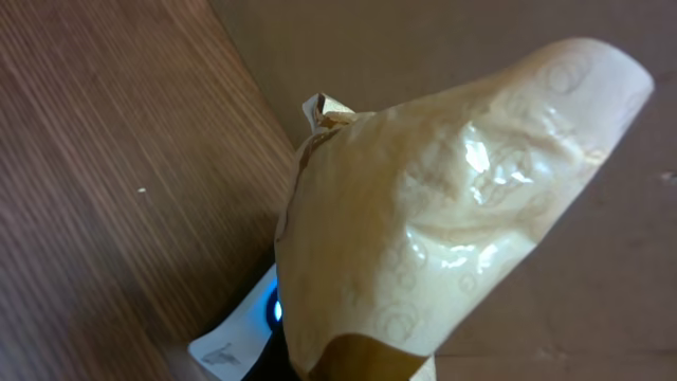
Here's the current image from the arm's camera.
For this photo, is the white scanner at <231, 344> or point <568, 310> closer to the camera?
The white scanner at <231, 344>
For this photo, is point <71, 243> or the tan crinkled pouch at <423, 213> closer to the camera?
The tan crinkled pouch at <423, 213>
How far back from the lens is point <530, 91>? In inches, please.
3in
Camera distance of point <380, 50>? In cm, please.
24cm
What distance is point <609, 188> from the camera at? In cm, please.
18cm
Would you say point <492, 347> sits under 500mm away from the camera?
Yes
